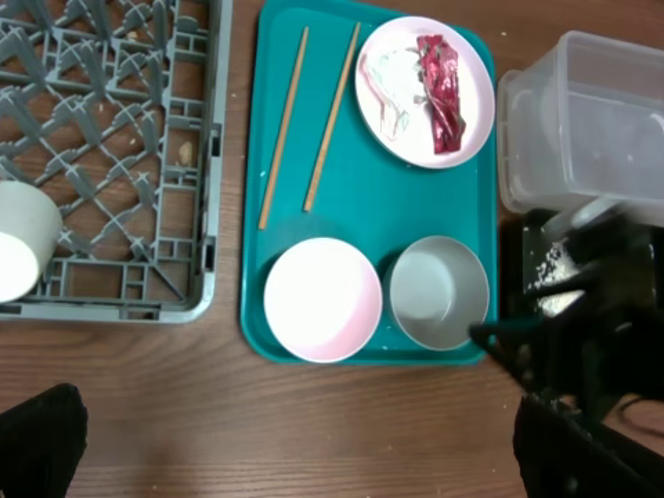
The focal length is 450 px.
- how far forward must the claw go to be level with the cup at (10,222)
(A) 22.5 cm
(B) 32.2 cm
(C) 46.2 cm
- (A)
- If I wanted my jaws lined up with the teal tray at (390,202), how far would I slide sideways?
(A) right: 10.2 cm
(B) left: 10.2 cm
- (A)
- Lateral offset, tool tip to the pink bowl at (323,296)?
(A) left: 2.1 cm
(B) right: 2.1 cm
- (B)
- Determine the left-right offset of the cup at (10,222) from the fingertips.
(A) left: 20.9 cm
(B) right: 20.9 cm
- (A)
- How far forward, along the gripper's axis, is the pink bowl at (323,296) from the tips of the jaws?
(A) 53.4 cm
(B) 32.5 cm
(C) 87.9 cm
- (B)
- tcp to the teal tray along the approach axis, how far
(A) 29.2 cm
(B) 42.1 cm
- (B)
